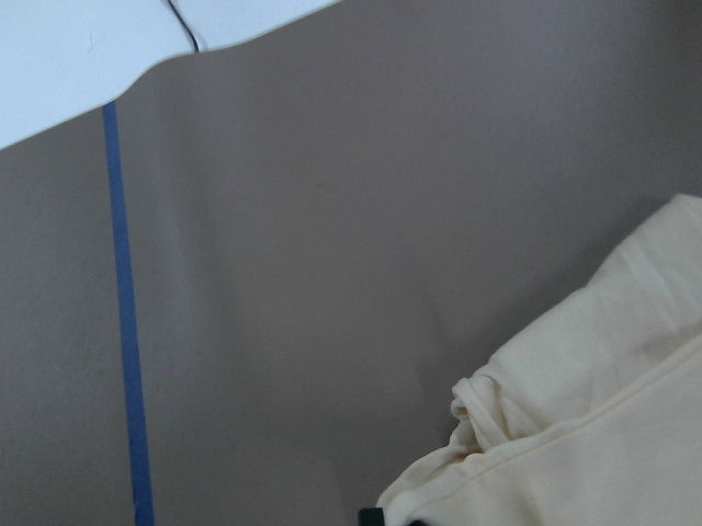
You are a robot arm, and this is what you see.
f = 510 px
The surface at (88, 379) is at a depth of 0.274 m.
The surface at (540, 433) is at a depth of 0.177 m.
The surface at (256, 302) is at a depth of 0.264 m.
The surface at (453, 333) is at a depth of 0.235 m.
The surface at (527, 65) is at a depth of 0.271 m.
The surface at (74, 124) is at a depth of 0.342 m.
The surface at (593, 490) appears at a camera distance of 0.176 m.
